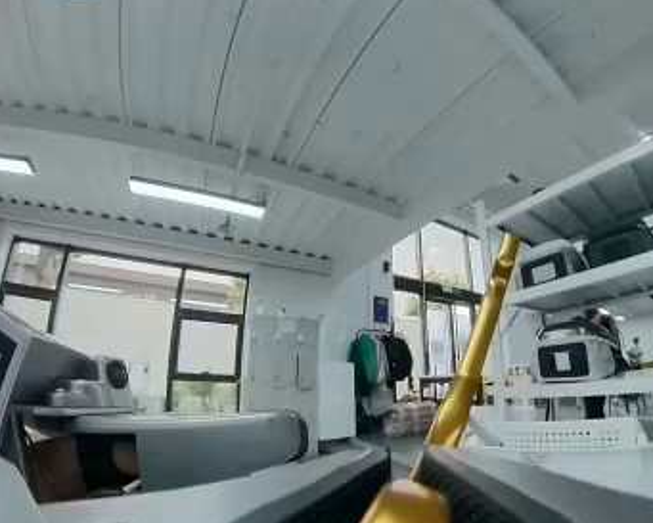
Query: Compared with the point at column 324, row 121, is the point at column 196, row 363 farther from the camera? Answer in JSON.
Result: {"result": true}
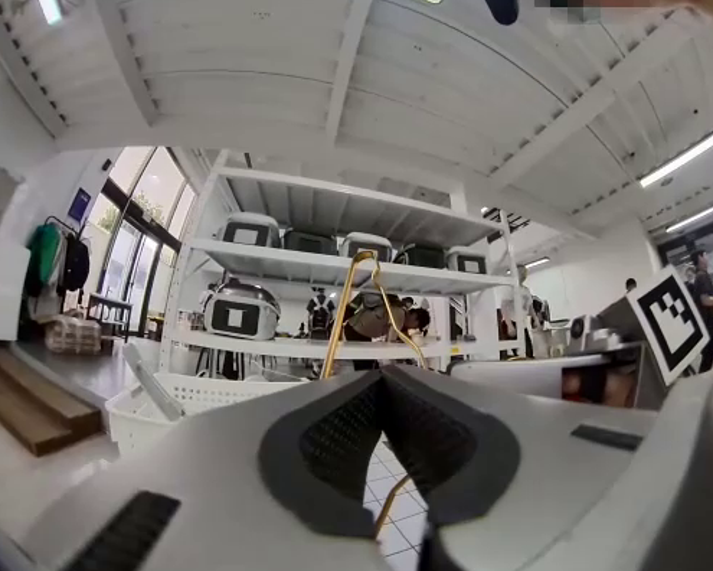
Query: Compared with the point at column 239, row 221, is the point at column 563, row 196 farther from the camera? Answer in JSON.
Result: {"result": true}
